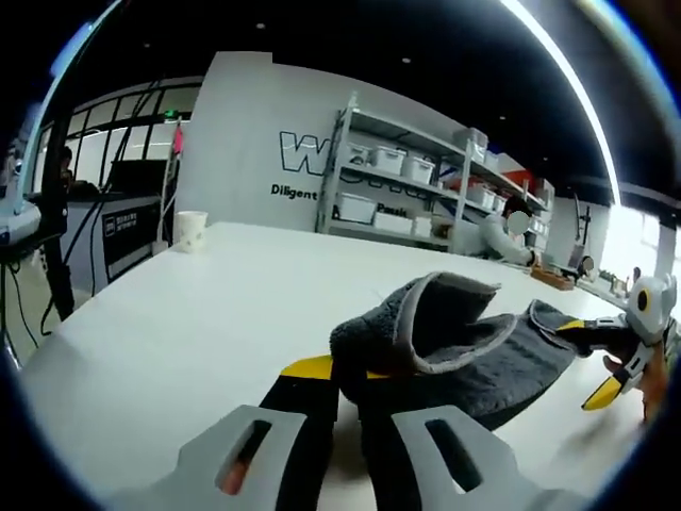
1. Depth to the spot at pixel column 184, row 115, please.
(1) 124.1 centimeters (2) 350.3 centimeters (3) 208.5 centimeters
3
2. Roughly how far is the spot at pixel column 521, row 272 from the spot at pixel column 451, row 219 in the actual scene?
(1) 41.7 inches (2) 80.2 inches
2
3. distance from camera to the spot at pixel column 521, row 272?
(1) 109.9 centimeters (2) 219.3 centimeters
1
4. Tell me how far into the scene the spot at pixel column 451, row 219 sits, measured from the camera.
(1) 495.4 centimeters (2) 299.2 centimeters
2
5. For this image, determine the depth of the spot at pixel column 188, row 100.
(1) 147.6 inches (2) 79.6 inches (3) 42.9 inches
2
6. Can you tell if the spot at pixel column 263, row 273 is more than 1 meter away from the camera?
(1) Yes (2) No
2
